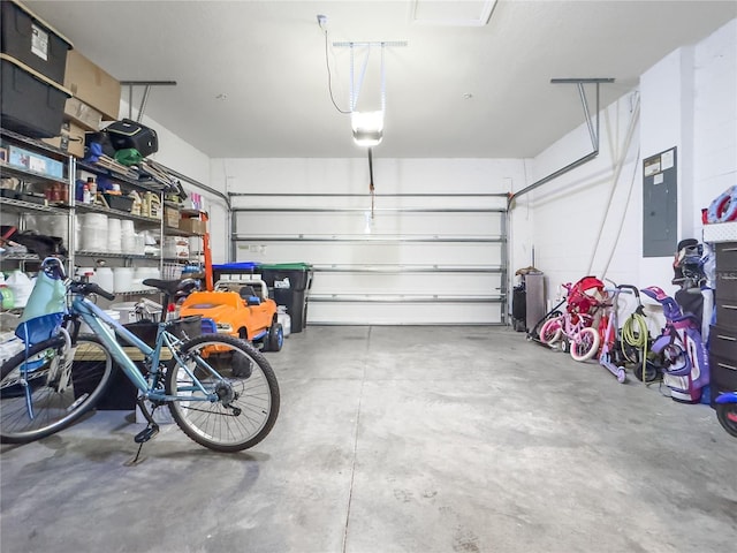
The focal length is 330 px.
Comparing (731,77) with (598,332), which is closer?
(731,77)

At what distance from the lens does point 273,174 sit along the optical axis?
5.81m

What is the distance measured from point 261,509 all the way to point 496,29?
11.2 ft

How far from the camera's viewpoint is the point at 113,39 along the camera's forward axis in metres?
2.69

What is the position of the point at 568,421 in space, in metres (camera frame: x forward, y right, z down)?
(2.05, 1.24, 0.90)

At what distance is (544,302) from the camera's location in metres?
5.03

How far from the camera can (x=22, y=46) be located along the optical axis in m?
2.12

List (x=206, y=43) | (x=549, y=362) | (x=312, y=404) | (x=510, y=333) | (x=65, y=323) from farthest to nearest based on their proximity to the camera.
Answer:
(x=510, y=333), (x=549, y=362), (x=206, y=43), (x=312, y=404), (x=65, y=323)

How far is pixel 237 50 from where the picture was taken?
9.38 feet

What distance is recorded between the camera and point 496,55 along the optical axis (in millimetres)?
2916

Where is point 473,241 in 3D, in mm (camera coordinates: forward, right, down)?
(5758, 1840, -613)

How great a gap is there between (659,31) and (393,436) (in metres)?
3.61

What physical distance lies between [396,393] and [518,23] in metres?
2.97

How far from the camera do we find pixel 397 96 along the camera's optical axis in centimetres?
364

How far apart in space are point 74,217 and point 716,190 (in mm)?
5146

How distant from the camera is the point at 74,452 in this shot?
1.67 m

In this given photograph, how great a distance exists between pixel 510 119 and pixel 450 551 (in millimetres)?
4545

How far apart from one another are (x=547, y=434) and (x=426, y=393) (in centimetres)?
86

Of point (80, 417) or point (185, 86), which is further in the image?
point (185, 86)

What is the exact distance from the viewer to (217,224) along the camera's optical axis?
5.74 m

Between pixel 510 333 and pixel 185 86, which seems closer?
pixel 185 86

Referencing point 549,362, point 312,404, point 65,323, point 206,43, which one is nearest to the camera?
point 65,323

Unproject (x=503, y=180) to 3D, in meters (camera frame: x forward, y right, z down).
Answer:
(5.77, 2.37, -1.68)
